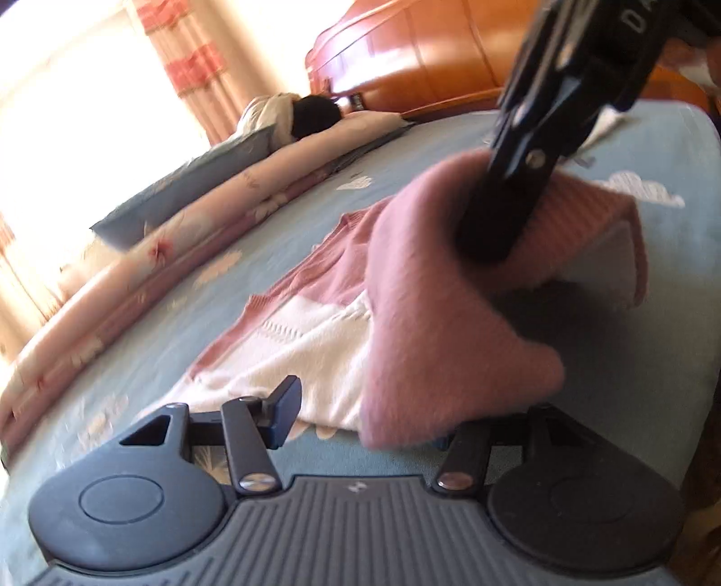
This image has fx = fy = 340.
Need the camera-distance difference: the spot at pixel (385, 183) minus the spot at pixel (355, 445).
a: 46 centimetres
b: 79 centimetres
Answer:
a
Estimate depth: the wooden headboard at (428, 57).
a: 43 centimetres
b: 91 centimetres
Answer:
b
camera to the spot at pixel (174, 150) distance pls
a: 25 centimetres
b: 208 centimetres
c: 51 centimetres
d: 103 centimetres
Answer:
b
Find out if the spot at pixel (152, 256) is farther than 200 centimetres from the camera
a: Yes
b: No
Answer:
b
